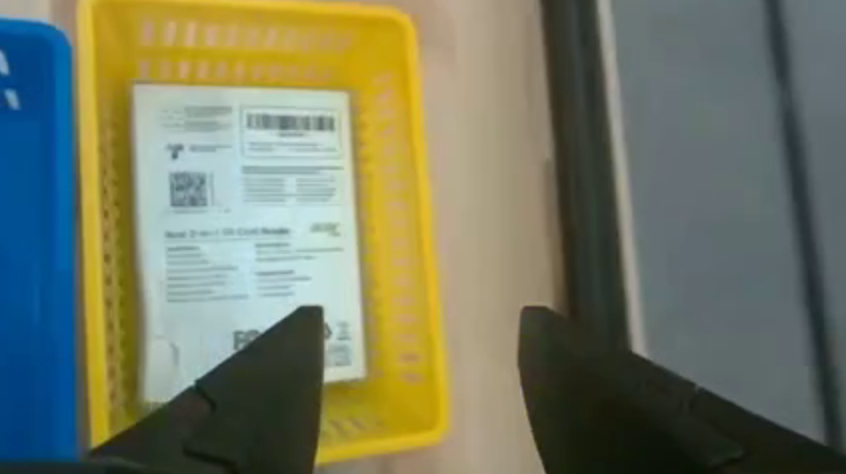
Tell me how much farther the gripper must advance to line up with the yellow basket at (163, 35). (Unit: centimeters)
Approx. 12.8 cm
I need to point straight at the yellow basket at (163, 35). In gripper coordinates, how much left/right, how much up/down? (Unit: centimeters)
7.7 cm left and 3.7 cm up
